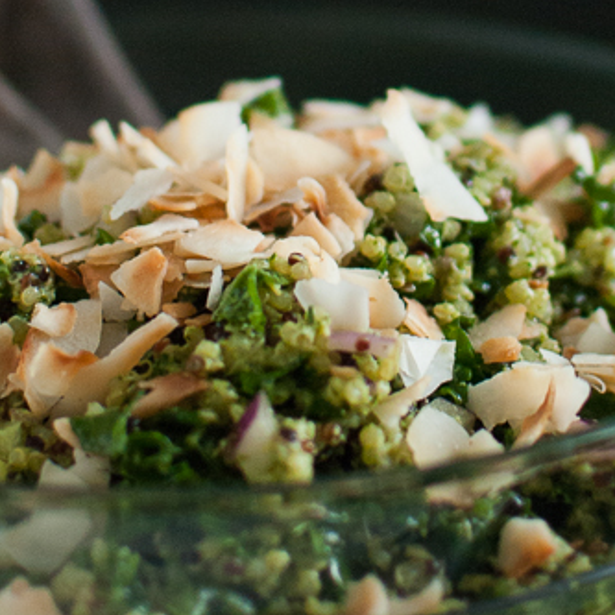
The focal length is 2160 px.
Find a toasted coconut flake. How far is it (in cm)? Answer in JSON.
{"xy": [427, 165], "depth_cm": 37.5}
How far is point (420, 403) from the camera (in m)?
0.34
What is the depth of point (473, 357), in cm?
34.7
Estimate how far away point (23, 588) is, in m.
0.30
